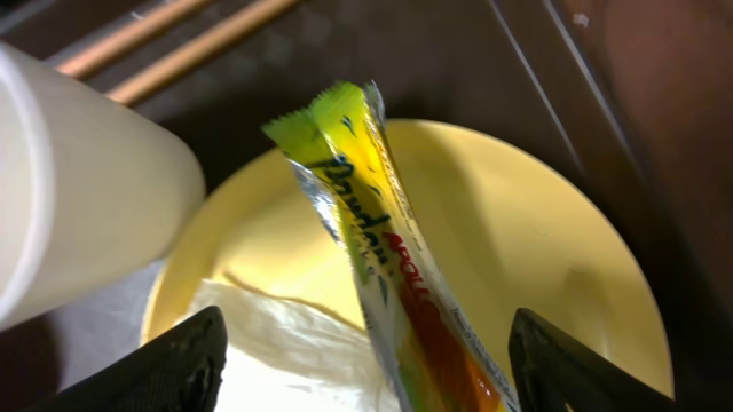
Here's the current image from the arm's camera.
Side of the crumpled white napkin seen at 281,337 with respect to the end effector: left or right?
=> left
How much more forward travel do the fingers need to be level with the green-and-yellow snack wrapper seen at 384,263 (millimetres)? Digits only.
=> 23
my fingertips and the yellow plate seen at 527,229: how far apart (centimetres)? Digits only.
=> 8.3
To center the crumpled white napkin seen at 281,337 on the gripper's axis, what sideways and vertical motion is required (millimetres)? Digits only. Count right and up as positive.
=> (-33, -41)
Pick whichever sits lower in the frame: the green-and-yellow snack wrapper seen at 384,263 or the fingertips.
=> the fingertips
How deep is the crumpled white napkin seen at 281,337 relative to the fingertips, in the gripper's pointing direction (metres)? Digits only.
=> 0.043
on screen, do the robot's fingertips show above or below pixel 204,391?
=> above
